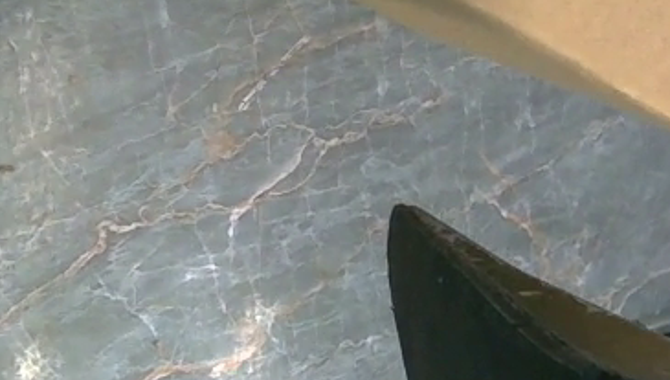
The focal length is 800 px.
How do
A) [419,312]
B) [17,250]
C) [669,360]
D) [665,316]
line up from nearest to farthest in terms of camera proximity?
[669,360], [419,312], [17,250], [665,316]

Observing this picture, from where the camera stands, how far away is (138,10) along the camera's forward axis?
8.61 inches

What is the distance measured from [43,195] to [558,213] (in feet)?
0.81

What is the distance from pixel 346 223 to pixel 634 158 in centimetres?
17.0

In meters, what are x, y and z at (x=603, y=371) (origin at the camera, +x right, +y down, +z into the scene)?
(0.024, 0.017, 0.081)

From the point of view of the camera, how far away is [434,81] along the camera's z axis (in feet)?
0.99

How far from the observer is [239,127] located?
25.9cm

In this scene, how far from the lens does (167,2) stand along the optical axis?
0.22 m

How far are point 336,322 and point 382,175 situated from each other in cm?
6.4

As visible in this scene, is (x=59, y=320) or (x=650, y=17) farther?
(x=59, y=320)

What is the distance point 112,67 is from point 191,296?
0.09 m

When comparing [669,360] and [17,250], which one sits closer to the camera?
[669,360]

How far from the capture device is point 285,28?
0.829 ft

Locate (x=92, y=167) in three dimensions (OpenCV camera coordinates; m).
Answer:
(-0.073, -0.006, 0.232)

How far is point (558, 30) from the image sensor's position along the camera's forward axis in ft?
0.45

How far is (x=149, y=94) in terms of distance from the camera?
23.3 cm

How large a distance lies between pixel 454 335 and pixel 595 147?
0.943 ft

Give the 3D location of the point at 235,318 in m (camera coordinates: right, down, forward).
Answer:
(-0.037, 0.047, 0.294)

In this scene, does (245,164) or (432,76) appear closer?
(245,164)

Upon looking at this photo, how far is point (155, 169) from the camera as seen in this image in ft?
0.81

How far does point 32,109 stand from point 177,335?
0.10m

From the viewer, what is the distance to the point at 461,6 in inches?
5.09

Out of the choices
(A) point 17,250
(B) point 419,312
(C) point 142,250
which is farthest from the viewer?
(C) point 142,250
